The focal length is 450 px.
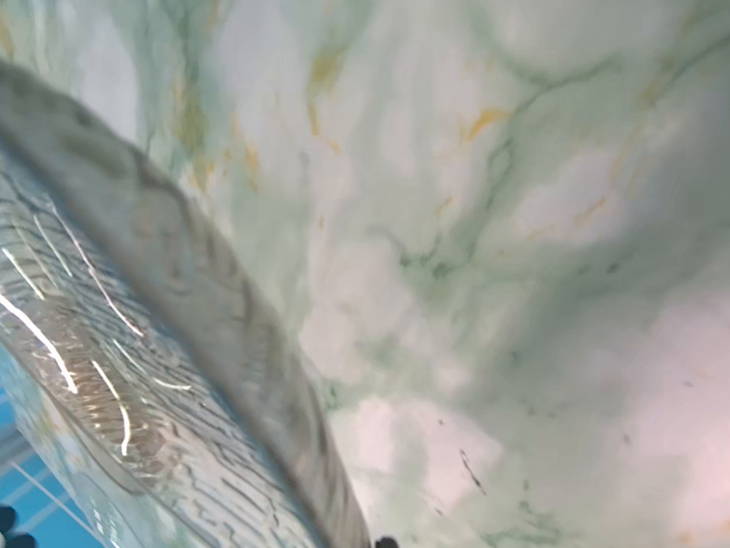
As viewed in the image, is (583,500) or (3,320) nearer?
(583,500)

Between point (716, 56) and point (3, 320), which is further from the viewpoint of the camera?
point (3, 320)

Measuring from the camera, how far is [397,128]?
0.109 m

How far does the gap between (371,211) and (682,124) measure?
6.6 centimetres

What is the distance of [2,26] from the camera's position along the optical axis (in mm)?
201

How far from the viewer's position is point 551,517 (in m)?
0.121

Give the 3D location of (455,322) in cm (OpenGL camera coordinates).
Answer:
(2.3, -1.2, -11.7)

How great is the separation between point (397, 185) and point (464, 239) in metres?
0.021

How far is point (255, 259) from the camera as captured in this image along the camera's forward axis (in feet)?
0.506

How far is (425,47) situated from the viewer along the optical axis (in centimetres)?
9.9

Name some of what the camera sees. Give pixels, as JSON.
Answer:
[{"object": "grey glass plate", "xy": [71, 310]}]

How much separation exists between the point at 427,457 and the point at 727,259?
0.092 metres

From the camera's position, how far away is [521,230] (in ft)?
0.328

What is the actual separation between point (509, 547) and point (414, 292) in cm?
8.1

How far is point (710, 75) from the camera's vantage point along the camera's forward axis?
0.248 ft

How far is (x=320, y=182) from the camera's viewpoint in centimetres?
12.7

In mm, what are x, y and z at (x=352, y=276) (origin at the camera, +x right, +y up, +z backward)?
(-4, -1, -132)
